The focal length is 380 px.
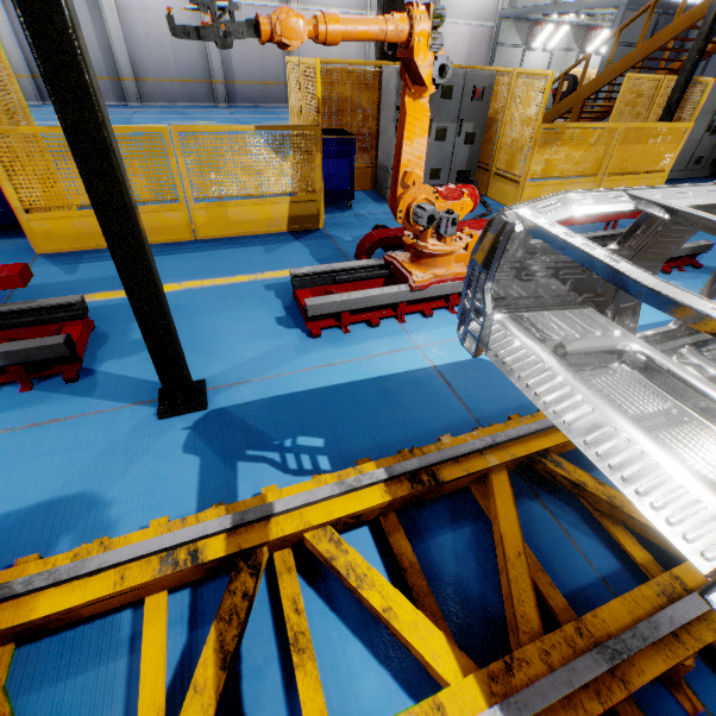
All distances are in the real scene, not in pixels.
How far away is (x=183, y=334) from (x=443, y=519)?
9.87ft

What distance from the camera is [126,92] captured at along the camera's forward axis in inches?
704

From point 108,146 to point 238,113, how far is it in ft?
62.5

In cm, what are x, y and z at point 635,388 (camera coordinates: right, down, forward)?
(152, 16, 205)

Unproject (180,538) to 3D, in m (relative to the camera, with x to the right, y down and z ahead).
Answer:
(-0.93, 0.94, 2.03)

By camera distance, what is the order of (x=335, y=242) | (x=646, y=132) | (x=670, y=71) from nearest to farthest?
1. (x=335, y=242)
2. (x=646, y=132)
3. (x=670, y=71)

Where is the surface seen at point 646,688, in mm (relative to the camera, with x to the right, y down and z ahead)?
(1363, 1557, 1796)

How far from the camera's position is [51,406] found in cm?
309

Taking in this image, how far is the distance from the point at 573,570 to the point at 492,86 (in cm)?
819

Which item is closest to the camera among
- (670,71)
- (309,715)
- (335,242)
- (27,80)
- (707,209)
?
(309,715)

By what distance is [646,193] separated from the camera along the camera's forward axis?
1.81 m

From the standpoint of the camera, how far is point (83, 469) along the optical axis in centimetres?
265

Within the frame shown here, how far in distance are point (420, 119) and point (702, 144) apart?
11126 millimetres

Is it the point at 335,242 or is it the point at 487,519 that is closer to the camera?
the point at 487,519

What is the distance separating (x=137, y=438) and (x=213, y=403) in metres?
0.58

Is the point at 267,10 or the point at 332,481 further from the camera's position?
the point at 267,10

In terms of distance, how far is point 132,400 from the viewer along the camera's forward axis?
3.16 metres

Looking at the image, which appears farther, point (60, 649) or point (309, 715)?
point (60, 649)

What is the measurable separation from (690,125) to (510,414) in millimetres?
9001

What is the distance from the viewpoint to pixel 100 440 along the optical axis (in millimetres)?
2835

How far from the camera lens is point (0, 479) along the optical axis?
8.42 ft

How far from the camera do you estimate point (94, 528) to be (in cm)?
233

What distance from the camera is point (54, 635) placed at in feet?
6.28
